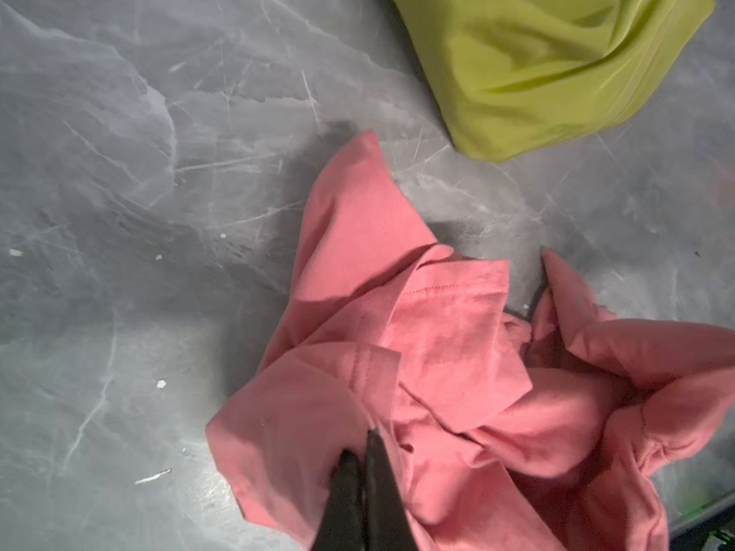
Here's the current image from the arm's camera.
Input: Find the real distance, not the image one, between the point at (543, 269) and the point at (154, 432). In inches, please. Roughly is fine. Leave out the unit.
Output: 13
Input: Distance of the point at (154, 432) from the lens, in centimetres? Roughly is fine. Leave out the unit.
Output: 19
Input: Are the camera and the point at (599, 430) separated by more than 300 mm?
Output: no
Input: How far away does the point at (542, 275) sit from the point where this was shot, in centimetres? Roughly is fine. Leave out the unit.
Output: 29
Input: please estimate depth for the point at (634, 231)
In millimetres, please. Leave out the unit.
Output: 327
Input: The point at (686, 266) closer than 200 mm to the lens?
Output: no
